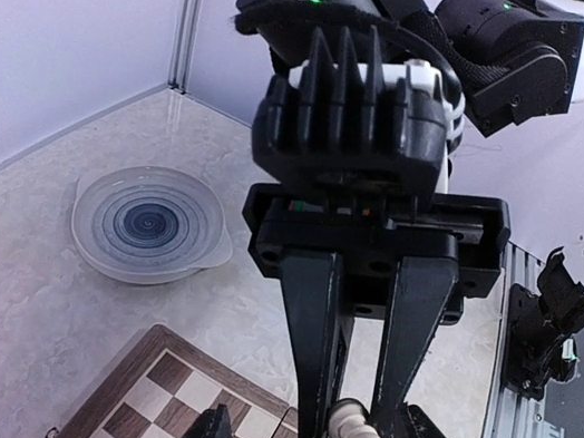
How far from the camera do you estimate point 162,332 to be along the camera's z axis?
1.115 ft

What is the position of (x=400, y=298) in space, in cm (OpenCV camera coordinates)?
(3.4, 2.5, 12.0)

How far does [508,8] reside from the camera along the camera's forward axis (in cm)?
15.3

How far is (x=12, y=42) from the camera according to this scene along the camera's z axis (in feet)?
1.333

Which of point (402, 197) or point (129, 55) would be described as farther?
point (129, 55)

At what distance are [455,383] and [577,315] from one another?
0.176 meters

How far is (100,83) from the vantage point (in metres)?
0.611

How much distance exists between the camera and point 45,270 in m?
0.373

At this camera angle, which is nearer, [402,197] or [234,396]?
[402,197]

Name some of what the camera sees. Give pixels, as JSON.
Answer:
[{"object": "round clear plate", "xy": [149, 224]}]

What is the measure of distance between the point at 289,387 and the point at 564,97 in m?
0.333

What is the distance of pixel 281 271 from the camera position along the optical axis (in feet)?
0.433

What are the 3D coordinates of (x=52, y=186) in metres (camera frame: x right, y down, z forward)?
(-0.322, -0.045, 0.463)

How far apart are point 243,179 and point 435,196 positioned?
46.2 centimetres

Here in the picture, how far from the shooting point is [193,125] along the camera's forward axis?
650 millimetres

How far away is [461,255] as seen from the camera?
13.8cm

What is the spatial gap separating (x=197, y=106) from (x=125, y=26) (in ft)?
0.671

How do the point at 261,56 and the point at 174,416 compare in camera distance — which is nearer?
the point at 174,416
